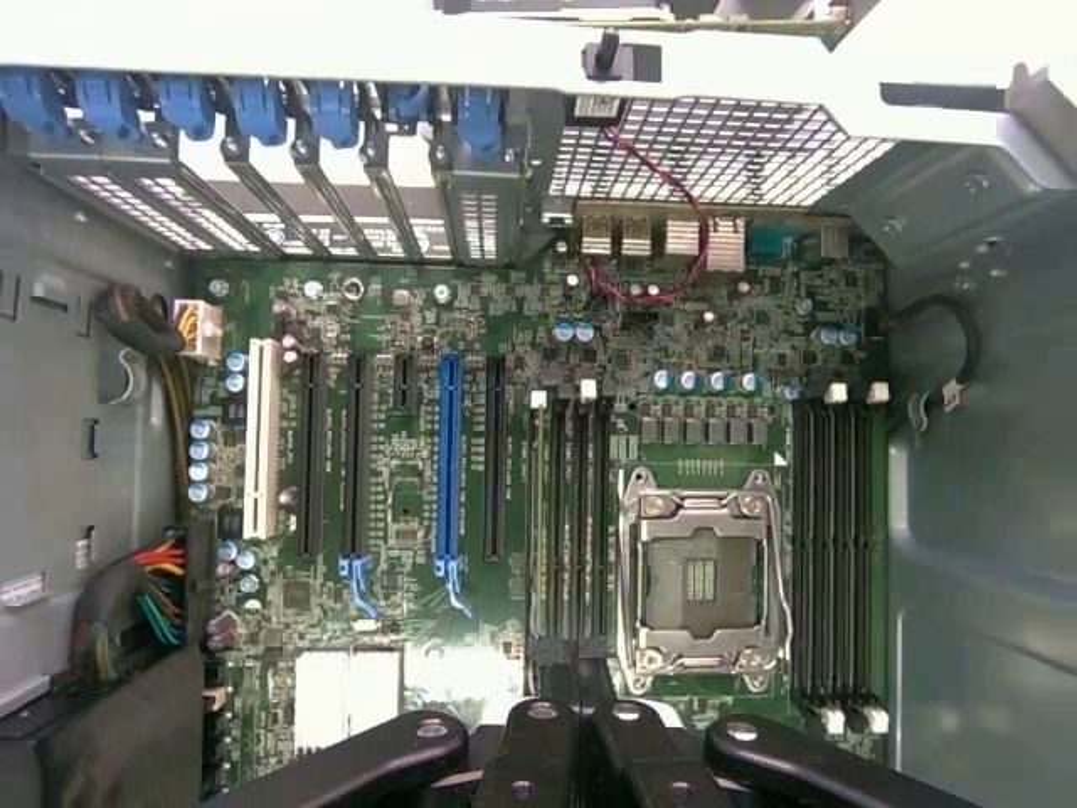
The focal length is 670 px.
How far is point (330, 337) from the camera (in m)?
0.303
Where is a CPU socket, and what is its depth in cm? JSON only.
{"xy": [700, 588], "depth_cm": 30.6}
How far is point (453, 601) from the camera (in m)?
0.288
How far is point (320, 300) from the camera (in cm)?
30.3
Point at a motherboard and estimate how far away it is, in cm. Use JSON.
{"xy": [458, 470], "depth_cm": 29.9}
